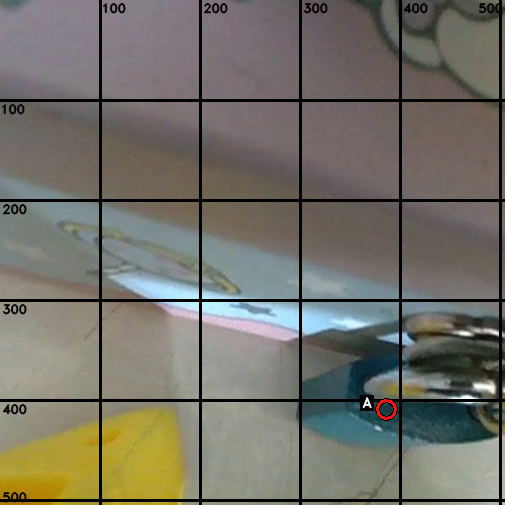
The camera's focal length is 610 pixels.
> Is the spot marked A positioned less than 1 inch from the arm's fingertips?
yes
